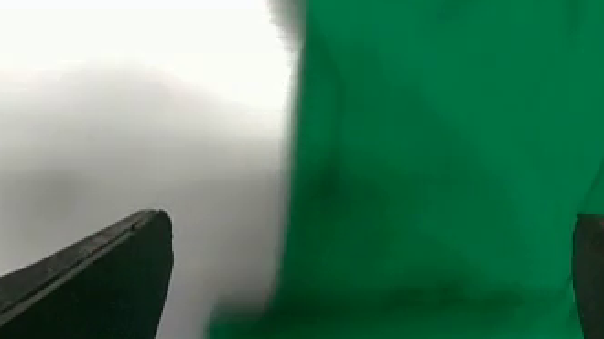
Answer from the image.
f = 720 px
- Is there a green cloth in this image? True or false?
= True.
